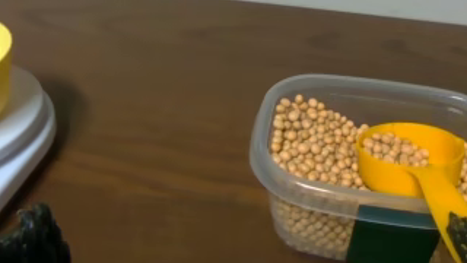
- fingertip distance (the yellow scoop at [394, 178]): 183 mm.
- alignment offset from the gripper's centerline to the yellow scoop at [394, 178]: 61 mm right / 93 mm down.
